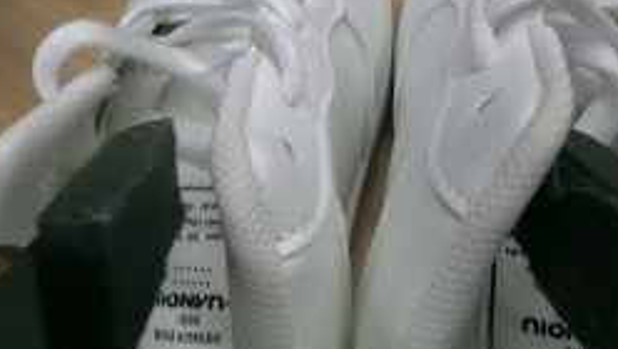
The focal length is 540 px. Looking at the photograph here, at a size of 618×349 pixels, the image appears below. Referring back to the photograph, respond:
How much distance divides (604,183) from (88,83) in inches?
3.33

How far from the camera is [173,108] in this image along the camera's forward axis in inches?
5.11

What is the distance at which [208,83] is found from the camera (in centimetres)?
13.1

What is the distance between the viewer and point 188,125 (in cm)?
12.9

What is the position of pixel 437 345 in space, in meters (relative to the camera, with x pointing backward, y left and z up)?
(-0.088, -0.020, -0.027)

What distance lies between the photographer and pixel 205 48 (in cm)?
13.3

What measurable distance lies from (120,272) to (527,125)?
0.201ft

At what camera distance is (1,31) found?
0.254 metres

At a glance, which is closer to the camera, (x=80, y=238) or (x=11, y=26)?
(x=80, y=238)

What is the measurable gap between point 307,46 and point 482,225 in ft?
0.192

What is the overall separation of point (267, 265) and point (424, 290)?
0.088 feet

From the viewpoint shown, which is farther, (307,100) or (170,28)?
(170,28)

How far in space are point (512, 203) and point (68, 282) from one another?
0.060 meters

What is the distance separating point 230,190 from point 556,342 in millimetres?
76

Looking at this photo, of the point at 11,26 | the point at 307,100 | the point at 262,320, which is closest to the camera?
the point at 262,320

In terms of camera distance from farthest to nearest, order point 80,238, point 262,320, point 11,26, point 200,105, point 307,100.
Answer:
1. point 11,26
2. point 200,105
3. point 307,100
4. point 262,320
5. point 80,238

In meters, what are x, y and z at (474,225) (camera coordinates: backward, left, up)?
(-0.087, -0.026, -0.008)

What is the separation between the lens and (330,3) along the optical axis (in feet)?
0.481

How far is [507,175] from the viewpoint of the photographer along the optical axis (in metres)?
0.078

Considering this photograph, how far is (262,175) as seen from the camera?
0.278 ft

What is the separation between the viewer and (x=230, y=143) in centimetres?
8.4

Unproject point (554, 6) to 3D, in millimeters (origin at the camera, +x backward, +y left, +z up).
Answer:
(-125, -58, 40)

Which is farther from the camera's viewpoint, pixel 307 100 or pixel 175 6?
pixel 175 6
